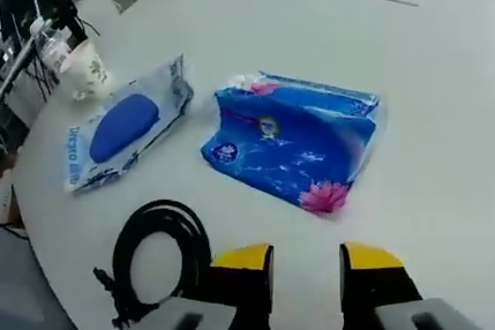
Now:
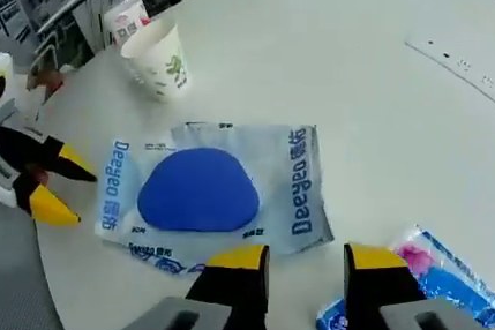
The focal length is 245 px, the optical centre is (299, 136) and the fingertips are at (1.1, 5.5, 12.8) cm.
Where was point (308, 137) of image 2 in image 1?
[178, 62]
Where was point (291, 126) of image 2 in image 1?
[170, 63]
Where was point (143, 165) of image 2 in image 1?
[89, 133]
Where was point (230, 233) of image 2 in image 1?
[144, 134]
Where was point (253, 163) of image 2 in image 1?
[151, 91]
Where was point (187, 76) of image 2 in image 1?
[106, 73]
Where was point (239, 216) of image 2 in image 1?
[148, 120]
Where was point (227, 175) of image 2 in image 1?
[138, 104]
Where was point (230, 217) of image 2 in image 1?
[143, 124]
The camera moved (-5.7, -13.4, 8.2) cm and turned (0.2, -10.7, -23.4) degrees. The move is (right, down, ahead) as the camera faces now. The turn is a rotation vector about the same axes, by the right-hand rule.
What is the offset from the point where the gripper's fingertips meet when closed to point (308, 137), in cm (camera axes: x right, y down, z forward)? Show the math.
Same point in image 1: (178, 62)
Lens distortion: too large to triangulate
Estimated depth ≈ 20.4 cm
Right of the camera = (x - centre x) · depth / focal length = (308 - 299) · 20.4 / 245 = 0.7 cm
Down from the camera = (y - centre y) · depth / focal length = (137 - 136) · 20.4 / 245 = 0.1 cm
From the fingertips = (right, down, depth) - fingertips = (0.7, 0.1, 20.4) - (1.1, 5.5, 12.8) = (-0.4, -5.4, 7.6) cm
Between the fingers? no
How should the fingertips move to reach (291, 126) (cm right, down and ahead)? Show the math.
Same point in image 1: (170, 63)
Lens distortion: too large to triangulate
Estimated depth ≈ 21.7 cm
Right of the camera = (x - centre x) · depth / focal length = (291 - 299) · 21.7 / 245 = -0.7 cm
Down from the camera = (y - centre y) · depth / focal length = (126 - 136) · 21.7 / 245 = -0.9 cm
From the fingertips = (right, down, depth) - fingertips = (-0.7, -0.9, 21.7) - (1.1, 5.5, 12.8) = (-1.8, -6.4, 8.9) cm
Between the fingers? no
